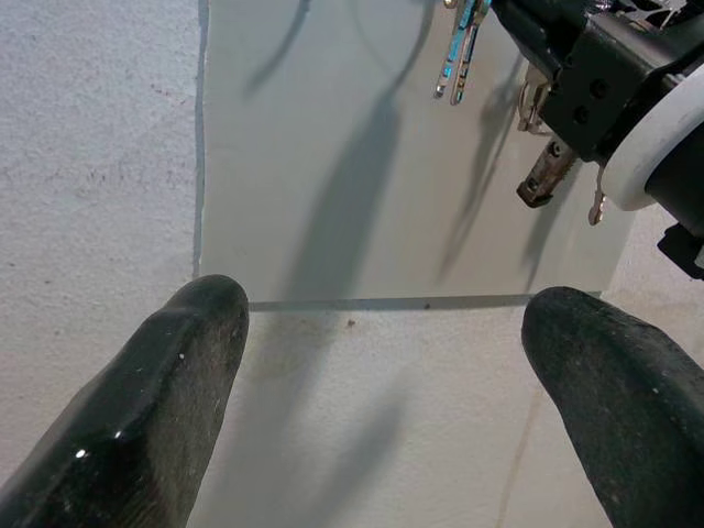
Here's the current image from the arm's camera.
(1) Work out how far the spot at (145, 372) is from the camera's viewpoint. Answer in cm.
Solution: 6.2
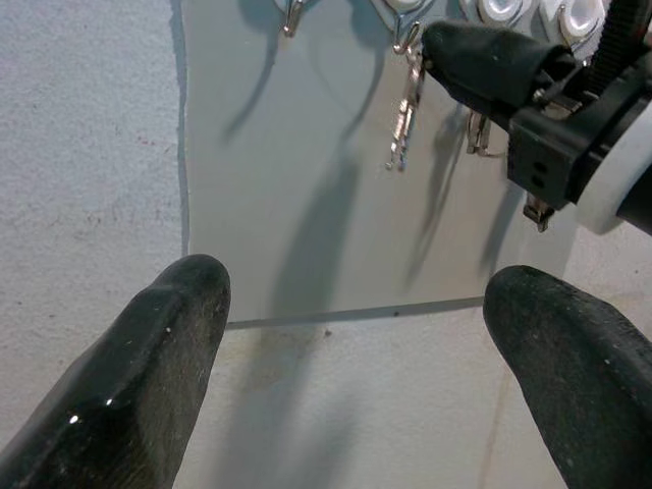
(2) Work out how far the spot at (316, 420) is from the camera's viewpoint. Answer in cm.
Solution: 30.8
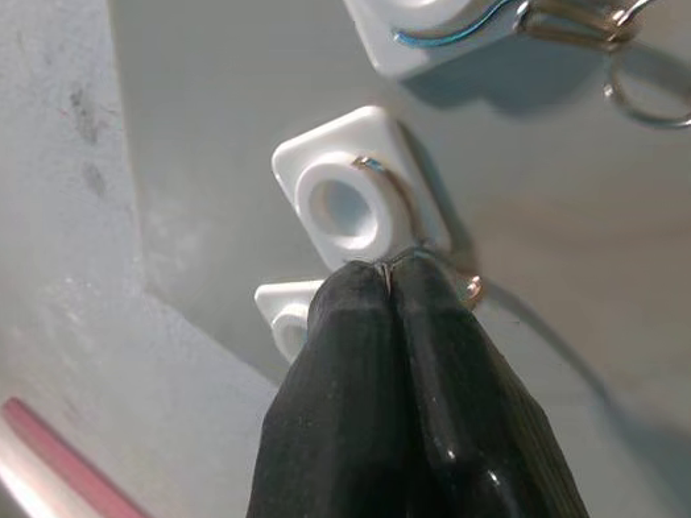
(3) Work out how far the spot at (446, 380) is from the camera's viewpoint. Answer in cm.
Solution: 6.4
